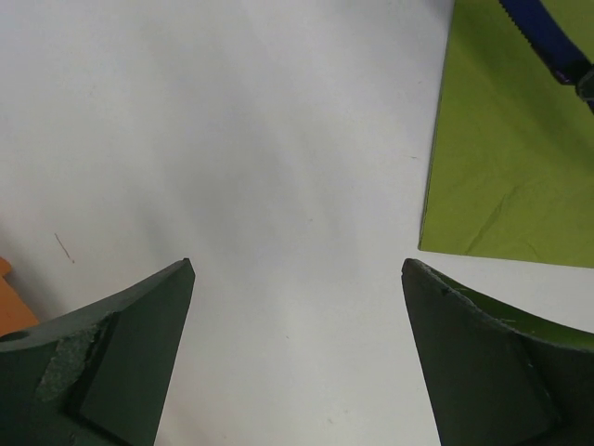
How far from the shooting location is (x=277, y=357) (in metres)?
0.28

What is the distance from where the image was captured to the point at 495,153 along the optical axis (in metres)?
0.27

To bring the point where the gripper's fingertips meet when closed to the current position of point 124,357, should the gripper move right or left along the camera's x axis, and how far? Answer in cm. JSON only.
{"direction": "left", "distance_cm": 4.4}

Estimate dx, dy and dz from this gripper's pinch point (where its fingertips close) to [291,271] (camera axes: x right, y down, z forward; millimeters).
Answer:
(-4, 17, 123)

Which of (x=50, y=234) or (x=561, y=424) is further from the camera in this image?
(x=50, y=234)

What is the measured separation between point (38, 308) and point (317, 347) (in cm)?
21.1

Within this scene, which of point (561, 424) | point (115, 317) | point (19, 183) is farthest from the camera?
point (19, 183)

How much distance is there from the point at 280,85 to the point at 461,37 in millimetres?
135

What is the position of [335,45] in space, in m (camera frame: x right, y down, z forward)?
(0.025, -0.128, 0.257)

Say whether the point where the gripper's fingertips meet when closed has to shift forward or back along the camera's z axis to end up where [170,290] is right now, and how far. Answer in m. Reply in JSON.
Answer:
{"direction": "back", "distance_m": 0.024}

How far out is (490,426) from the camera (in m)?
0.08

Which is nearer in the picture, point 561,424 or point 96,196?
point 561,424

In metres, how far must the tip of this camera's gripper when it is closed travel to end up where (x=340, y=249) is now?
0.13

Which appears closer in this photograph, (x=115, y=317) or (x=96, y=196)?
(x=115, y=317)

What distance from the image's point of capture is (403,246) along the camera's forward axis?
274 millimetres

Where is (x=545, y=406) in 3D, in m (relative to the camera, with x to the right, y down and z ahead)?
(0.044, 0.032, 0.064)

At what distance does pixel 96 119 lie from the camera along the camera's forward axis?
256mm

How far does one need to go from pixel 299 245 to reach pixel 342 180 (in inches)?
2.28

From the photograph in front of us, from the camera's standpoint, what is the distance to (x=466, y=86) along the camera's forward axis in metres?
0.26

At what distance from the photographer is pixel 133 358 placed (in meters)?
0.10

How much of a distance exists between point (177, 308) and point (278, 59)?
0.20 meters

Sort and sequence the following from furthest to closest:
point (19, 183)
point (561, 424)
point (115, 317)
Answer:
point (19, 183) → point (115, 317) → point (561, 424)

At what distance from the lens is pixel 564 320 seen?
0.29 meters

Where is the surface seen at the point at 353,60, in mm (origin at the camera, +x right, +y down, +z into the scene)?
(38, -118, 259)

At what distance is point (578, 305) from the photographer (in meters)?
0.29

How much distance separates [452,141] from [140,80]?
22.9cm

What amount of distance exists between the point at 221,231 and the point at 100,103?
4.88 inches
